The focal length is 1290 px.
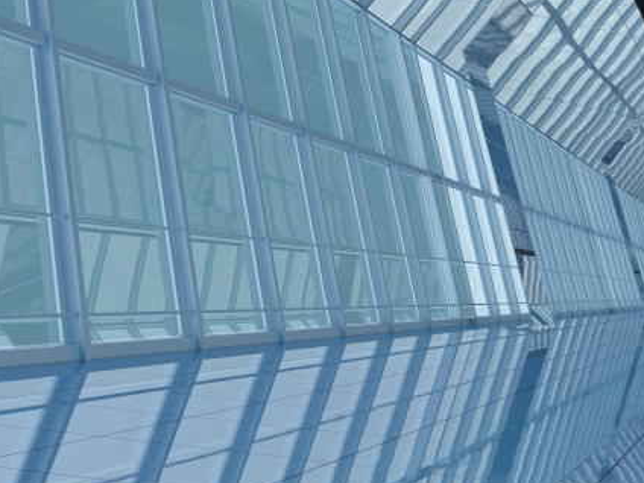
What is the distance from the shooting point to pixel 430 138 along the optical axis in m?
39.4

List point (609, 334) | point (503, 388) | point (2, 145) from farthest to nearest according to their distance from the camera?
1. point (2, 145)
2. point (609, 334)
3. point (503, 388)

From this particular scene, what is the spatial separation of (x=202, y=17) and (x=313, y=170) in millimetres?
21389

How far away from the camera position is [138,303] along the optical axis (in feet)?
112

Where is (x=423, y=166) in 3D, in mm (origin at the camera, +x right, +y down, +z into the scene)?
(1618, -1166, 21438)

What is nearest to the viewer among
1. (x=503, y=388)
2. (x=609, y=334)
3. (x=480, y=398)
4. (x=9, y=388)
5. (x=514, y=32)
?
(x=9, y=388)

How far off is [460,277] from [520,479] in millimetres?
33189

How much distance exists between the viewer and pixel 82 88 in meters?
37.0

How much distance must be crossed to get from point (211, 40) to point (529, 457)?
30.5 meters

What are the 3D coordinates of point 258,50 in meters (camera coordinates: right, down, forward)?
(-1.74, -4.96, 35.33)

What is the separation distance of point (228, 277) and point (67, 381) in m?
24.4

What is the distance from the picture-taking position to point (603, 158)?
129 ft

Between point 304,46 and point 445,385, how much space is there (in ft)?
88.2

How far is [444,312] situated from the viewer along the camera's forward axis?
36.6m

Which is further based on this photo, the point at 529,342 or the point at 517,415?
the point at 529,342

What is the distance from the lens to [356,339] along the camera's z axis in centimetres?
1497

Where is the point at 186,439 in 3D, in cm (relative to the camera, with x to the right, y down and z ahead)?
(-56, 77, 601)

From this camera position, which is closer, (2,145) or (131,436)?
(131,436)

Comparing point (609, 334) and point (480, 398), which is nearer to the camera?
point (480, 398)

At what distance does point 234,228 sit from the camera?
3284cm

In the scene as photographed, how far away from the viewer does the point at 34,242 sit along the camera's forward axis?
121 ft

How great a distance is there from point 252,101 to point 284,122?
1933cm

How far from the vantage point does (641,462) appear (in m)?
6.24
